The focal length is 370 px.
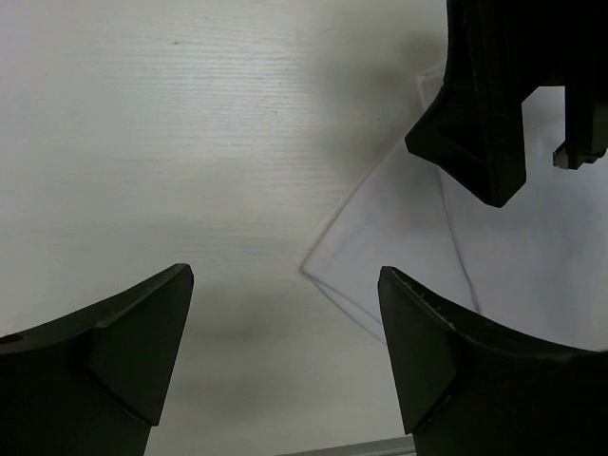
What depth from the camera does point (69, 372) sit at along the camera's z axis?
71 millimetres

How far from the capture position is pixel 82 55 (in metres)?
0.219

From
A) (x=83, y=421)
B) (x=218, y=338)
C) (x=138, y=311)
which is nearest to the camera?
(x=83, y=421)

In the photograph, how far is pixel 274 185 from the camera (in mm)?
252

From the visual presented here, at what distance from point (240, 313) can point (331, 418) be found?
111 millimetres

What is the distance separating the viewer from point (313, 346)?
0.272 m

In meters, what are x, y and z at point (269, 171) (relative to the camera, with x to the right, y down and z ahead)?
(-0.018, -0.040, 0.250)

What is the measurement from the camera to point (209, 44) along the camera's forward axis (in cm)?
23.3

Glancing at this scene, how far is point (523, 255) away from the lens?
0.299 m

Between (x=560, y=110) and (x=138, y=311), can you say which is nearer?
(x=138, y=311)

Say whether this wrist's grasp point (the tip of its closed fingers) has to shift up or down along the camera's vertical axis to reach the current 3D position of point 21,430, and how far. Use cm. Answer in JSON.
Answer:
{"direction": "down", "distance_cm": 1.7}

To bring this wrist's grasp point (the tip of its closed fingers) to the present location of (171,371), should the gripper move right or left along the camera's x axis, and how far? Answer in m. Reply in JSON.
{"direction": "left", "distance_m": 0.038}

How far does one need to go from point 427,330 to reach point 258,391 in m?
0.208

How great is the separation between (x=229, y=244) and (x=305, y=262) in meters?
0.054

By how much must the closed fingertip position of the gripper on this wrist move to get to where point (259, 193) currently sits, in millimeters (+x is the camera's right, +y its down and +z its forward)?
(-19, -42, 101)

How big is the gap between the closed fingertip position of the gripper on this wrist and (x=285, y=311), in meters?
0.122

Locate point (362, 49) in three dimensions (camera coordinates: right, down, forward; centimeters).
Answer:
(4.5, -12.4, 25.3)

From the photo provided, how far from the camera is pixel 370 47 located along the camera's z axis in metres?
0.254

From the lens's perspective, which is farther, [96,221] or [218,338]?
[218,338]

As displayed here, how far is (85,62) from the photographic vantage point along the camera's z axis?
8.68 inches

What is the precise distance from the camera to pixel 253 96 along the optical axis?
242 millimetres

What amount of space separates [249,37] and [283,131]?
62 mm

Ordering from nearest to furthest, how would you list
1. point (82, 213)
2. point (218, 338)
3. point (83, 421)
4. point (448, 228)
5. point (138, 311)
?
point (83, 421) → point (138, 311) → point (82, 213) → point (218, 338) → point (448, 228)

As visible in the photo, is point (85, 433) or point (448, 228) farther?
point (448, 228)

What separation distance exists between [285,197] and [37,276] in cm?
16.4

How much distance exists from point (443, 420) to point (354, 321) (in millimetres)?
196

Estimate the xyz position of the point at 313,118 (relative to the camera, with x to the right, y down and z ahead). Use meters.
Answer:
(0.012, -0.077, 0.252)
